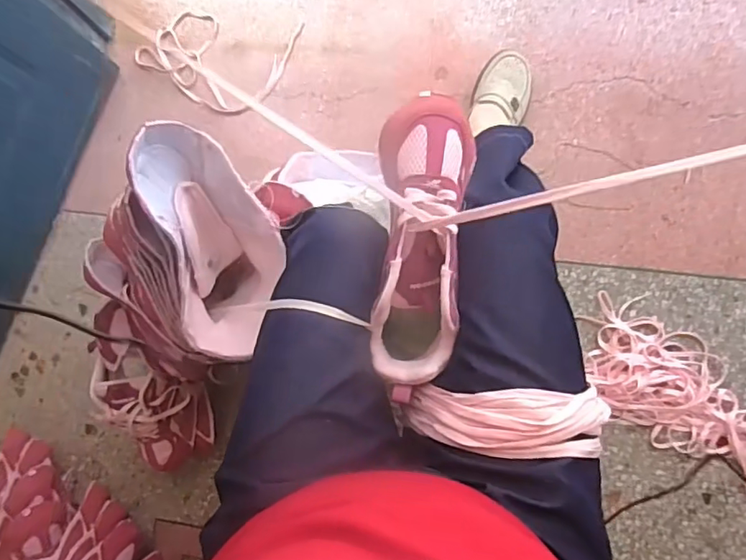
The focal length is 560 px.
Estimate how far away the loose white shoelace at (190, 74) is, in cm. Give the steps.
Edges: (133, 55), (284, 70)
Physical size ≈ 27.9 cm
Apparent size = √((284 − 133)² + (70 − 55)²) = 152 px
Depth = focal length × physical size ÷ apparent size = 560 × 27.9 ÷ 152 = 102.8 cm
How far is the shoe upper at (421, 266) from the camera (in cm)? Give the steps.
Edges: (421, 94), (408, 403)
Physical size ≈ 28.0 cm
Apparent size = √((421 − 408)² + (403 − 94)²) = 309 px
Depth = focal length × physical size ÷ apparent size = 560 × 28.0 ÷ 309 = 50.7 cm
